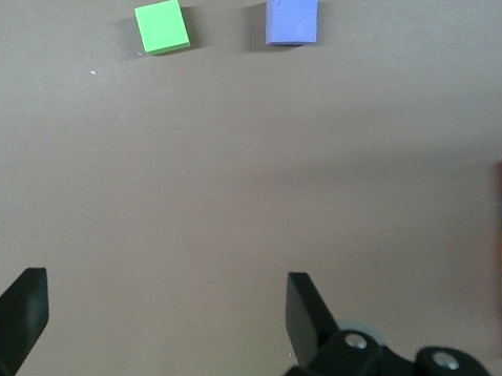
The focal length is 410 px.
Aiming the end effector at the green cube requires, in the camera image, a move up.
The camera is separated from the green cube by 0.544 metres.
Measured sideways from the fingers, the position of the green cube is 0.032 metres to the left.
